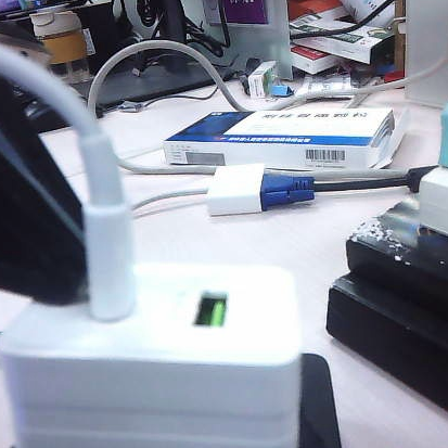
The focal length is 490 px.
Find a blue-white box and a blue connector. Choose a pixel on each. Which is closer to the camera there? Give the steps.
Blue-white box: at (282, 138), depth ~ 41.6 cm
Blue connector: at (285, 190), depth ~ 34.9 cm
Compare the depths: 34.9 < 41.6
Closer to the camera: blue connector
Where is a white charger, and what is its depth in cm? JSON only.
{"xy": [155, 369], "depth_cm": 6.7}
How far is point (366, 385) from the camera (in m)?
0.199
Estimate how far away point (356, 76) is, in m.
0.623
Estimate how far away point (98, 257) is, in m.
0.073
